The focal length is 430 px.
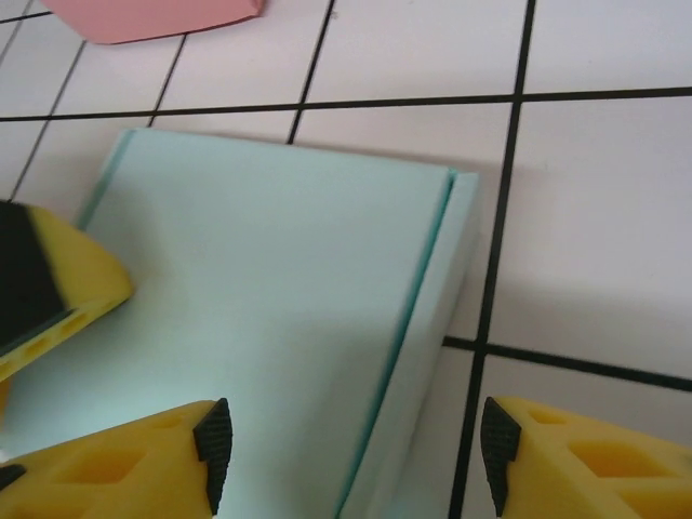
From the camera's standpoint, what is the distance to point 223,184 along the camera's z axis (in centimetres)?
15.6

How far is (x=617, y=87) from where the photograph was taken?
6.14 inches

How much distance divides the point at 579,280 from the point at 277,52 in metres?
0.19

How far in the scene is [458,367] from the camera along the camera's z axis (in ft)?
0.48

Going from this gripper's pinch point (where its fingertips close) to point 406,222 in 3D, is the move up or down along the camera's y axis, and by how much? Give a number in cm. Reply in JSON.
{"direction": "up", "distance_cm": 4.7}

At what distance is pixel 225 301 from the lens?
5.43 inches

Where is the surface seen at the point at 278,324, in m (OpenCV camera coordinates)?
(-0.020, 0.018, 0.128)

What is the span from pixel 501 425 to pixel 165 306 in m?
0.11

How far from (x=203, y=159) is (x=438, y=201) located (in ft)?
0.31

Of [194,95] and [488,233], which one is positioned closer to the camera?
[488,233]

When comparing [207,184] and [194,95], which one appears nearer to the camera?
[207,184]

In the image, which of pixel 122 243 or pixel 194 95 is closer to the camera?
pixel 122 243

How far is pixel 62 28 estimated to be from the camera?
12.78 inches

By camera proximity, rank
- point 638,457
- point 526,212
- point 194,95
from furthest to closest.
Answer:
1. point 194,95
2. point 526,212
3. point 638,457

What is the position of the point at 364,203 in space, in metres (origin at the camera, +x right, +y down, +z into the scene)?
(0.006, -0.019, 0.133)

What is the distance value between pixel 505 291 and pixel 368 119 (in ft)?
0.32

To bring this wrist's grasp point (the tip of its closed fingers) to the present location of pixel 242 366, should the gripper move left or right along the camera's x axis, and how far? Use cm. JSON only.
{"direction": "left", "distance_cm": 3.3}

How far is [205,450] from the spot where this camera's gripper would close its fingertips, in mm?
31

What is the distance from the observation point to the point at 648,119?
5.85 inches

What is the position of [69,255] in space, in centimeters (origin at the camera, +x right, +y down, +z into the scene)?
(-8.2, -0.2, 12.6)

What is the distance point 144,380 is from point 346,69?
0.534 ft

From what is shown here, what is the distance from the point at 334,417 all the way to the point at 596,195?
11.6 cm

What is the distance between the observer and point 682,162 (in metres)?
0.14

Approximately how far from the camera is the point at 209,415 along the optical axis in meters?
0.08

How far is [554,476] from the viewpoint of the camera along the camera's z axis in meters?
0.06

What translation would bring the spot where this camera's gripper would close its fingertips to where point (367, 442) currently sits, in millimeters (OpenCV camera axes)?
(3, 11, 16)

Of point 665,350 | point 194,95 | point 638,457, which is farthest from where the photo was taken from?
point 194,95
